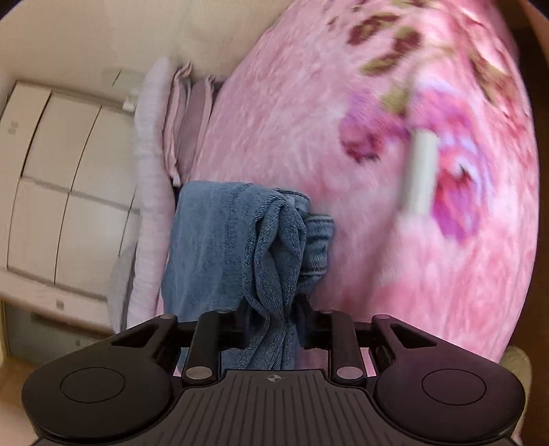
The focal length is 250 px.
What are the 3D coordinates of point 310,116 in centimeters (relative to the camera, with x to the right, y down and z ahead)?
(3.7, -12.0, 23.5)

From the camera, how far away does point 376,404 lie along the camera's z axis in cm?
4.5

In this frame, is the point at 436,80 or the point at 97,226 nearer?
the point at 436,80

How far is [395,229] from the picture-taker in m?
0.137

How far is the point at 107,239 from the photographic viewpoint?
1.908m

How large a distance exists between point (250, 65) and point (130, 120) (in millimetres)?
1841

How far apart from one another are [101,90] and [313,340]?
2.324 meters

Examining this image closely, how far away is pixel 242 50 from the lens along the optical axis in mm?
630

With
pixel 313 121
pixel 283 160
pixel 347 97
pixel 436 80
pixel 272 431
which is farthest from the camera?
pixel 283 160

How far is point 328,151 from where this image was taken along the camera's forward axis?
198 mm

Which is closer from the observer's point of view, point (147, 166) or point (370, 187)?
point (370, 187)

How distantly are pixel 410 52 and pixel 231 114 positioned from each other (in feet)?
1.692

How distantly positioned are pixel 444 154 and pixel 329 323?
0.117 meters

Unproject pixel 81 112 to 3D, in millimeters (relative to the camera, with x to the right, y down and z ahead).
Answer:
(-1695, -1102, 1590)

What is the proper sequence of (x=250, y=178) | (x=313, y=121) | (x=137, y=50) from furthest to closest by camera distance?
(x=137, y=50), (x=250, y=178), (x=313, y=121)

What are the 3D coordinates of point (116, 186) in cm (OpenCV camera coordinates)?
(-135.1, -43.6, 188.1)

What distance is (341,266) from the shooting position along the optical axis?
0.542ft

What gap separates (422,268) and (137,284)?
926 mm

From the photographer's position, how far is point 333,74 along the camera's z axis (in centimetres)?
20.8

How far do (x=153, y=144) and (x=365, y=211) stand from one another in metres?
0.796

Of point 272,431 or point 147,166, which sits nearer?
point 272,431

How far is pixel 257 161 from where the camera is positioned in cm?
35.1

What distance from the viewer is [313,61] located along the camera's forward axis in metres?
0.256
